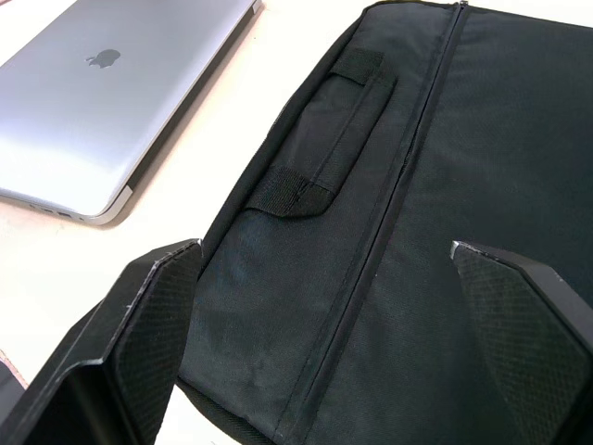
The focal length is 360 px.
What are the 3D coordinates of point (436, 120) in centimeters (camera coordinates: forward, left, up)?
(26.1, -10.3, 7.2)

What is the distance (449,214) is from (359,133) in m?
0.086

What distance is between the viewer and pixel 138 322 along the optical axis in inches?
2.54

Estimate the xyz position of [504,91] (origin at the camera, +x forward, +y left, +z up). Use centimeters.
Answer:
(27.0, -15.8, 9.7)

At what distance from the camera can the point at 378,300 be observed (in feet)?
0.650

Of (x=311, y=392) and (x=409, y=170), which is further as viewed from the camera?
(x=409, y=170)

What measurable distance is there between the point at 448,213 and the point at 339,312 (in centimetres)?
9.2

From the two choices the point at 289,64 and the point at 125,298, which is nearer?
the point at 125,298

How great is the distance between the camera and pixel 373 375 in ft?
0.582

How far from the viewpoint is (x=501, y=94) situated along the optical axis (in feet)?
0.882

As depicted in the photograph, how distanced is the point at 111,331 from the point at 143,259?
0.071ft

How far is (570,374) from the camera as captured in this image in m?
0.061

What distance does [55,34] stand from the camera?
0.372 metres

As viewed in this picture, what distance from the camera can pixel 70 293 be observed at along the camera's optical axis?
23.6 centimetres

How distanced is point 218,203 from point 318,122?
0.095 metres

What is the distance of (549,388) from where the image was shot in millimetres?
65

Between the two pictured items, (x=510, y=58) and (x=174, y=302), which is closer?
(x=174, y=302)

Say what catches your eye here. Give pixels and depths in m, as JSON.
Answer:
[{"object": "laptop bag", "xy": [417, 213], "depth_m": 0.224}]
